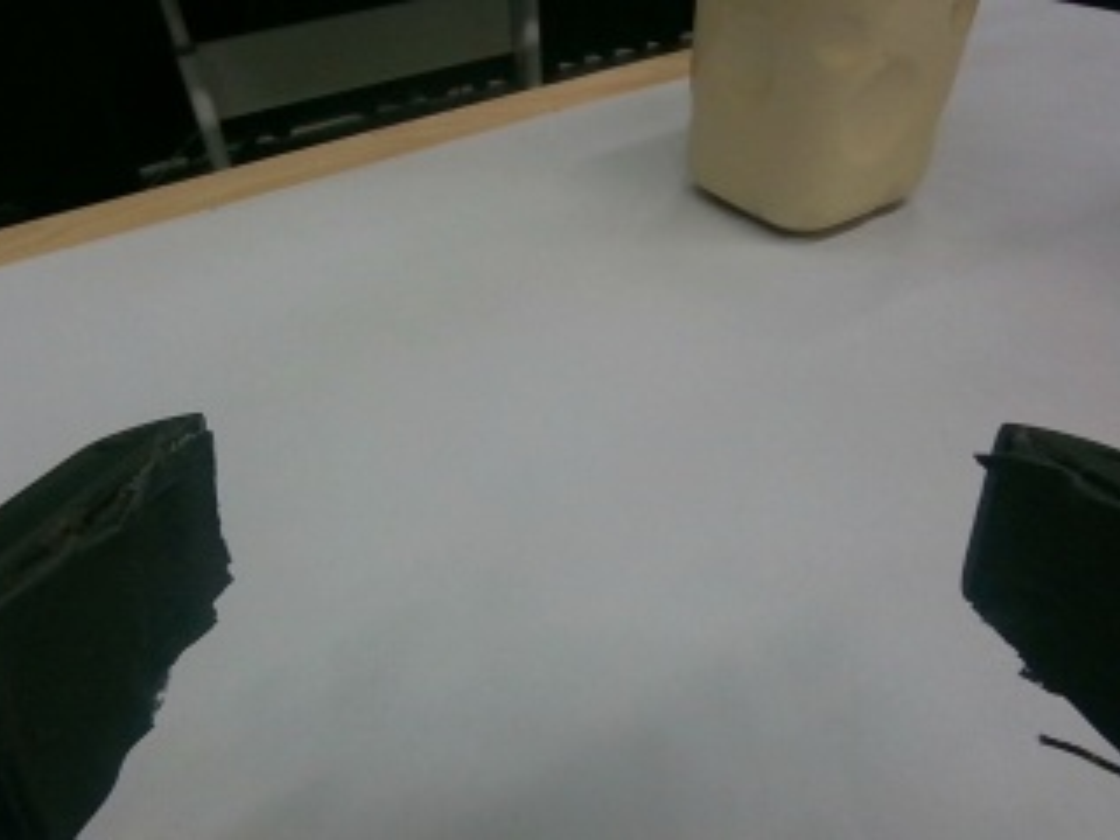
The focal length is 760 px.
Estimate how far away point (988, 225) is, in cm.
31.5
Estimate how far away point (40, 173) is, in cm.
157.9
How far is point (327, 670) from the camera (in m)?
0.178
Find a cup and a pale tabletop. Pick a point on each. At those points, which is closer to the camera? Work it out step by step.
Cup: at (820, 106), depth ~ 27.4 cm
Pale tabletop: at (533, 526), depth ~ 20.7 cm
Comparison: 20.7 < 27.4
Answer: pale tabletop
